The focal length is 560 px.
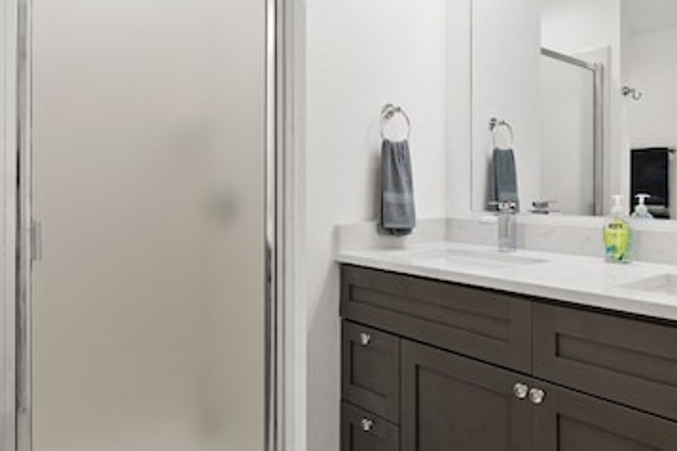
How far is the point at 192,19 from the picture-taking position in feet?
5.66

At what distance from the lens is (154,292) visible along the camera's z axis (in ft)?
5.59

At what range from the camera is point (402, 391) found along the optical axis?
1801 millimetres

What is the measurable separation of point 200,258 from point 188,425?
53 centimetres

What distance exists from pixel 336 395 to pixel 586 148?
49.6 inches

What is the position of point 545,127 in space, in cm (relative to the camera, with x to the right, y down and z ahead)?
(78, -37, 207)

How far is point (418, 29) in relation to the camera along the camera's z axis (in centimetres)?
224

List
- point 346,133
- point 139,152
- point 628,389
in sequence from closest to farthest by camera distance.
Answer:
point 628,389, point 139,152, point 346,133

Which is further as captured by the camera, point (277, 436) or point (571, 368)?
point (277, 436)

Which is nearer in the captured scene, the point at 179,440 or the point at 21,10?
the point at 21,10

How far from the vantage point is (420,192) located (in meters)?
2.28

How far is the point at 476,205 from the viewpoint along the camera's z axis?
7.55 ft

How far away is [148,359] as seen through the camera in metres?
1.71

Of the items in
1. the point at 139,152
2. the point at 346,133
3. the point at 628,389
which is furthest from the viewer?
the point at 346,133

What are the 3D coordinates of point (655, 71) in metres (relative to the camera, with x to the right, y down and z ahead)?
(1.02, -0.50, 1.75)

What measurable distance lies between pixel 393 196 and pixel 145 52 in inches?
38.5

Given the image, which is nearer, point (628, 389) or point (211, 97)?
point (628, 389)

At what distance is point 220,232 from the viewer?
6.05ft

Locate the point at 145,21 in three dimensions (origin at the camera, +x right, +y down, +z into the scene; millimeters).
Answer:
(-573, -607, 1628)

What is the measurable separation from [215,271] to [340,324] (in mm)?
506

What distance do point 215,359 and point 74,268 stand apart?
55 centimetres

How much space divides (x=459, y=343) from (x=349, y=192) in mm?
706

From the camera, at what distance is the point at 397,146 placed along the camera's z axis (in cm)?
209
